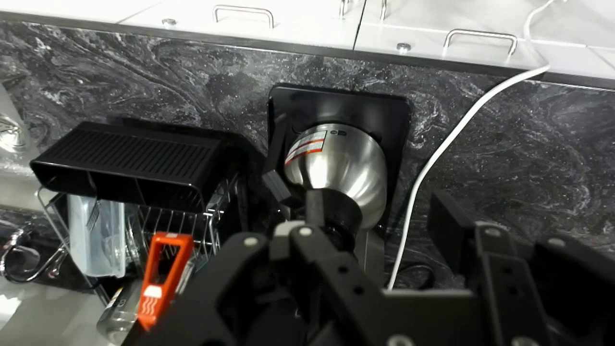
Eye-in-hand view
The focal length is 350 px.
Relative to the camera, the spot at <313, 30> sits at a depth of 0.634 m.
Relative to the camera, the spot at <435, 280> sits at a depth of 0.766 m.
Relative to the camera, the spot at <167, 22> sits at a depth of 0.614 m.
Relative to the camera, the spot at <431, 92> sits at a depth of 0.511 m.
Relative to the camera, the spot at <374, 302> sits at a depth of 0.082 m.
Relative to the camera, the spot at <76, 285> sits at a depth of 0.786 m.
